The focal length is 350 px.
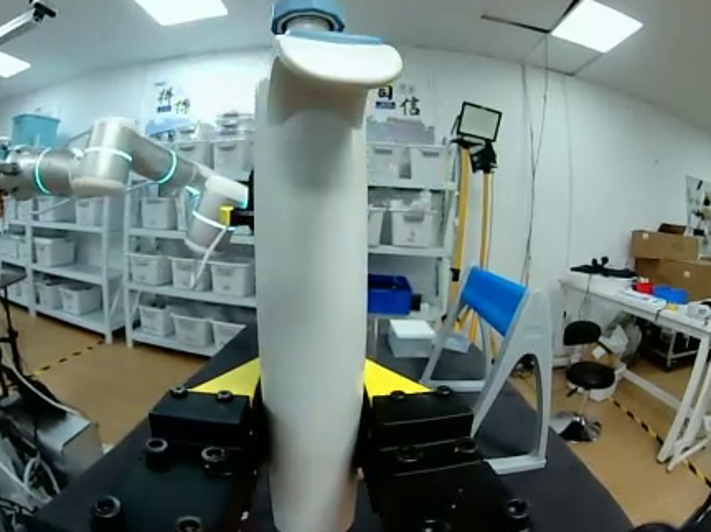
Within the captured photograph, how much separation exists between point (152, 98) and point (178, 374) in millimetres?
2481

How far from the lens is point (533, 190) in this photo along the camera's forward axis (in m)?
2.625

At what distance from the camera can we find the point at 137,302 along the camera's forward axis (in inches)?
96.09

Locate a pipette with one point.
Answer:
[315, 264]

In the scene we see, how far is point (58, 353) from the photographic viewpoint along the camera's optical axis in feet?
6.026

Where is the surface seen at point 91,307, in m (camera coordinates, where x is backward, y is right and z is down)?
(-2.518, -2.395, 0.444)

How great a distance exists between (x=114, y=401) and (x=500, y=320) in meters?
2.050

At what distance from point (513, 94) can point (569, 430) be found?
2.602m

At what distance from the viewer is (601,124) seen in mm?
2549

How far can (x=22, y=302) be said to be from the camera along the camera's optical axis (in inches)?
92.11

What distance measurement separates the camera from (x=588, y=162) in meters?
2.599

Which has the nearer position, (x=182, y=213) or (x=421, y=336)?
(x=421, y=336)

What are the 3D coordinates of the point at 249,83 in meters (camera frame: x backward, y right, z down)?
(-2.561, -0.870, -1.550)

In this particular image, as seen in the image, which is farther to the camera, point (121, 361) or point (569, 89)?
point (569, 89)

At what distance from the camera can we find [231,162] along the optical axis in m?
2.136

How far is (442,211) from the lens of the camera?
2540 millimetres

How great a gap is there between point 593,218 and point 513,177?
3.094 ft

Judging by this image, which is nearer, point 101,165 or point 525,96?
point 101,165
